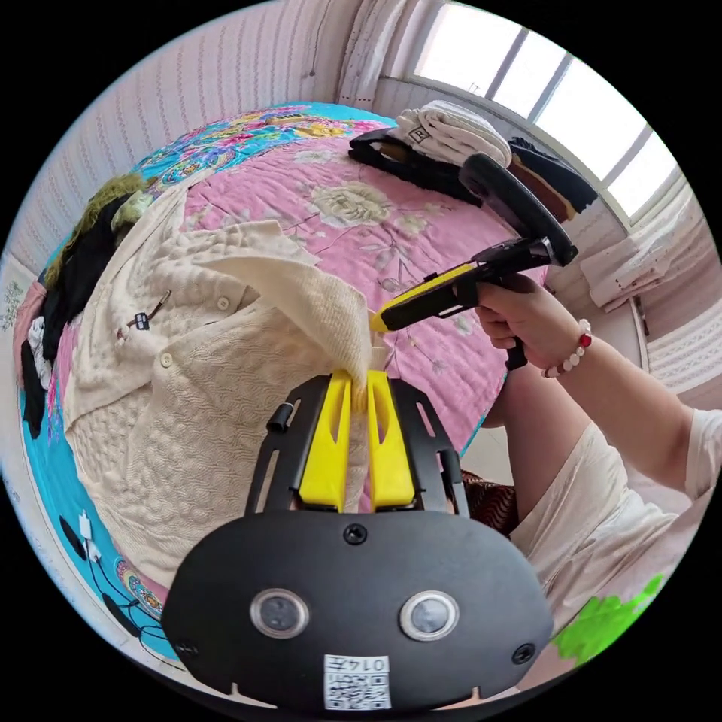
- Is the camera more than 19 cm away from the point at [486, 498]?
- yes
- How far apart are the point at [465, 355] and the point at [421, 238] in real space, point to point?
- Close to 26 cm.
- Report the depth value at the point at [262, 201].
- Looks like 35 cm.
